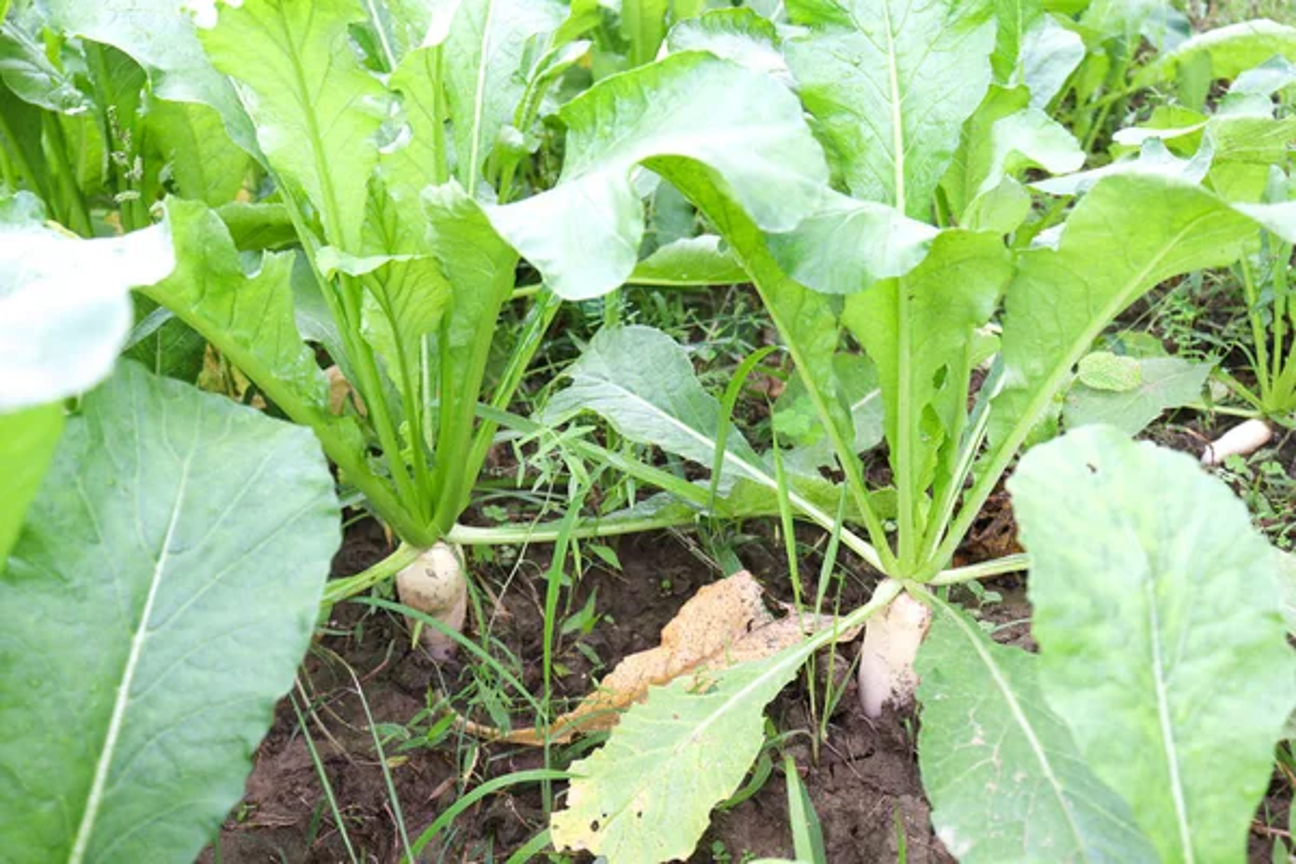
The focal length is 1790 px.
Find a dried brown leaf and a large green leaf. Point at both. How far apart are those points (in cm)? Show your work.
Dried brown leaf: at (681, 653), depth ≈ 129.0 cm
Large green leaf: at (789, 316), depth ≈ 123.8 cm
Gap across the image ≈ 25.0 cm
Depth gap = 129.0 − 123.8 = 5.2 cm
Straight-line distance = √(gap across the image² + depth gap²) = √(25.0² + 5.2²) = 25.5 cm
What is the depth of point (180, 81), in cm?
127.5
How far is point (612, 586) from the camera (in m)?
1.403
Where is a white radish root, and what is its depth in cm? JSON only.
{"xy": [893, 655], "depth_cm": 125.7}
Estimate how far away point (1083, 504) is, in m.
1.008
